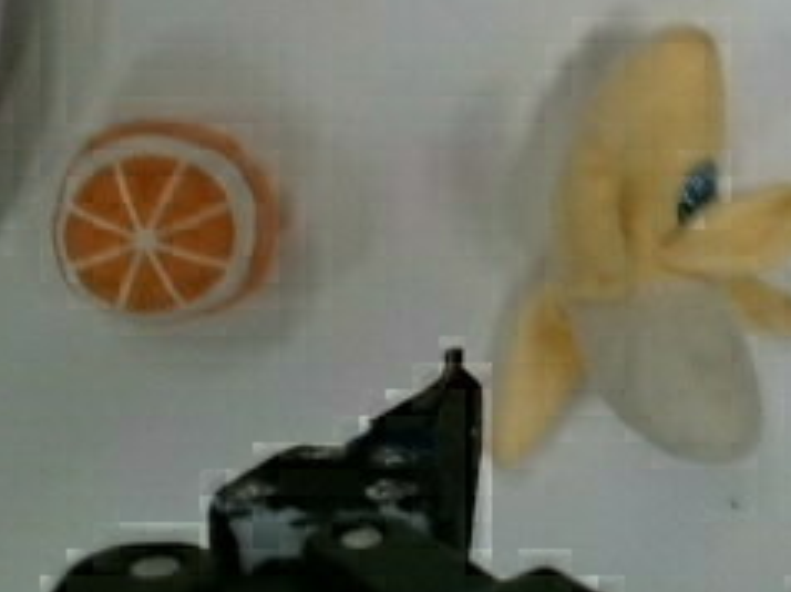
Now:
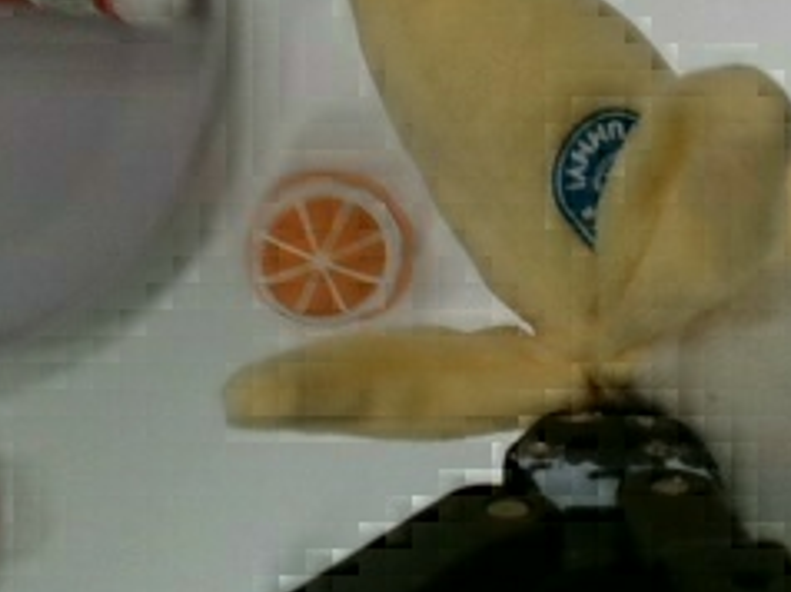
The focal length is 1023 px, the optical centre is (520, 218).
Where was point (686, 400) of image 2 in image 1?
moved
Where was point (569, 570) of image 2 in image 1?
on the gripper
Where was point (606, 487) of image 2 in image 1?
on the gripper
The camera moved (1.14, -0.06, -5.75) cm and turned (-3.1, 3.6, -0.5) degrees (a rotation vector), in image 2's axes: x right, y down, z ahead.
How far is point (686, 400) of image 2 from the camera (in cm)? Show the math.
Match in image 1: it moved, so can't triangulate
Depth by eye ≈ 13.7 cm
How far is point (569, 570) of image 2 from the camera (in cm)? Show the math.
Match in image 1: it moves with the camera, so can't triangulate
Depth by eye ≈ 10.6 cm
